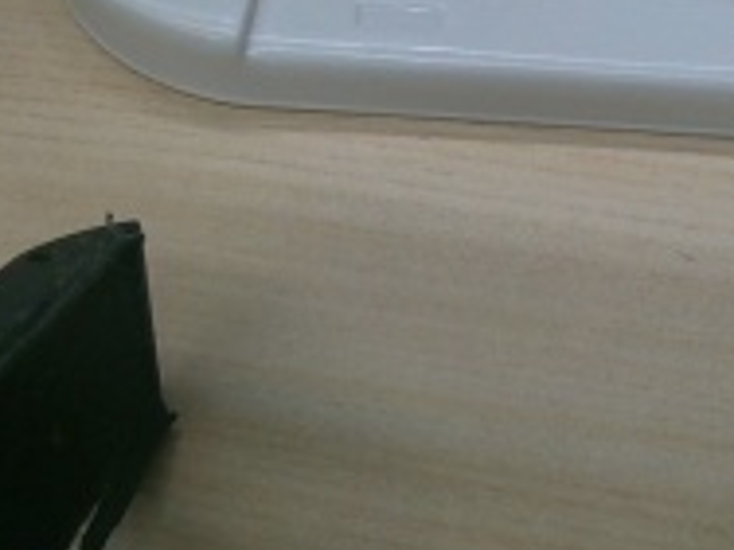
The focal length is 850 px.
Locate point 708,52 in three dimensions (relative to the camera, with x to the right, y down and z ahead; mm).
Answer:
(43, -28, 102)

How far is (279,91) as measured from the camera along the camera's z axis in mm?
113

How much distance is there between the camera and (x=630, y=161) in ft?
0.354

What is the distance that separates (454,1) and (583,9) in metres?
0.017

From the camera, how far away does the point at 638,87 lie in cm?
10.3

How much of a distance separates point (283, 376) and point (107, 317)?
2.9 cm

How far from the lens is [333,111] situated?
0.379ft

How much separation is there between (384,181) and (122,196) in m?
0.034

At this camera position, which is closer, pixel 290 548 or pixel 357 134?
pixel 290 548

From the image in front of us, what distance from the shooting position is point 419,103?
4.36 inches

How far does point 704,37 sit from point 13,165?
0.304 ft

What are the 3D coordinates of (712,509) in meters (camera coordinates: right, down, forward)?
(0.037, 0.025, 0.089)

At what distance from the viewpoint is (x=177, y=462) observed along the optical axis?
0.098 m

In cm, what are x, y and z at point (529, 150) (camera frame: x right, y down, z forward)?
(2.2, -1.7, 11.0)

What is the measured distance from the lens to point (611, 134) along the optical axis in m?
0.110

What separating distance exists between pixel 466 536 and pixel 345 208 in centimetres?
4.3

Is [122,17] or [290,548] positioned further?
[122,17]

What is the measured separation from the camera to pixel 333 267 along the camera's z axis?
10.6cm

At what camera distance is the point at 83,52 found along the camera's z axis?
0.125 meters

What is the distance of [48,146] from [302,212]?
1.45 inches

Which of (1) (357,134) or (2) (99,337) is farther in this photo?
(1) (357,134)
